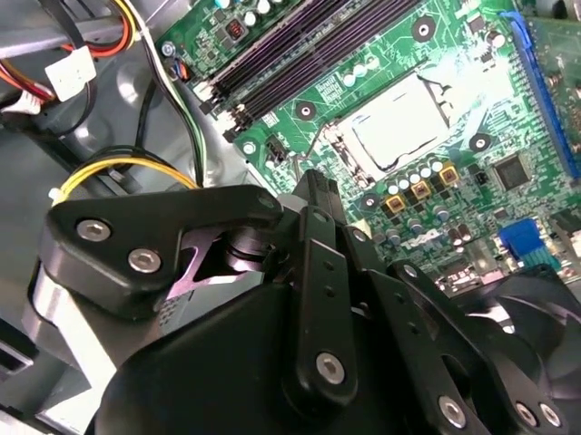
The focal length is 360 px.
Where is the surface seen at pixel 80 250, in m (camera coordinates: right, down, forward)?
(-0.040, 0.007, 0.068)

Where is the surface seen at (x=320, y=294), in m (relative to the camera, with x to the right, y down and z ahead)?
(0.007, 0.018, 0.081)

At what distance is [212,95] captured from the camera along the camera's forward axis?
200 millimetres

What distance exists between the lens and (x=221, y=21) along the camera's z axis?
193 millimetres

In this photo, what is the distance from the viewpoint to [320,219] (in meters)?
0.119

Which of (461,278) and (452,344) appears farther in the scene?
(461,278)

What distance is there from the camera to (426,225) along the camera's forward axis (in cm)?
25.1

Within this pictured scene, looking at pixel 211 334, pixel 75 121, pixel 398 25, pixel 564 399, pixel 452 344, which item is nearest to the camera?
pixel 211 334

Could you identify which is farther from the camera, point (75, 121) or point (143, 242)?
point (75, 121)

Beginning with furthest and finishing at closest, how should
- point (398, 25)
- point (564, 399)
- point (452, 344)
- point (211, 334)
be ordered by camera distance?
point (398, 25) > point (564, 399) > point (452, 344) > point (211, 334)

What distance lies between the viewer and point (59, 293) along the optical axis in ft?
0.238

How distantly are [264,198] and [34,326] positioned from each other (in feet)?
0.225

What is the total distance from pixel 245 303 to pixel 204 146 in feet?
0.562

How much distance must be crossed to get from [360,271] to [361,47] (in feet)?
0.465

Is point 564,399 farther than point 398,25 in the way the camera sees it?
No

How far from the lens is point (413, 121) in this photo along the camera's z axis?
20.8 cm

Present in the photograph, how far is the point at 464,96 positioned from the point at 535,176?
0.240 feet

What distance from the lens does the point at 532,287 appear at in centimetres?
19.2

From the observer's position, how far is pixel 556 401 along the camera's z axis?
0.521 feet

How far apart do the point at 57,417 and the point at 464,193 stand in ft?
0.827

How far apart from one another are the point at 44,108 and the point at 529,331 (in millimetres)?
319

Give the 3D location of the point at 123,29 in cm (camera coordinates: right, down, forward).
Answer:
(-8.5, -9.5, 18.1)

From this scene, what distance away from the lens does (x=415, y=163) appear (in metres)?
0.225
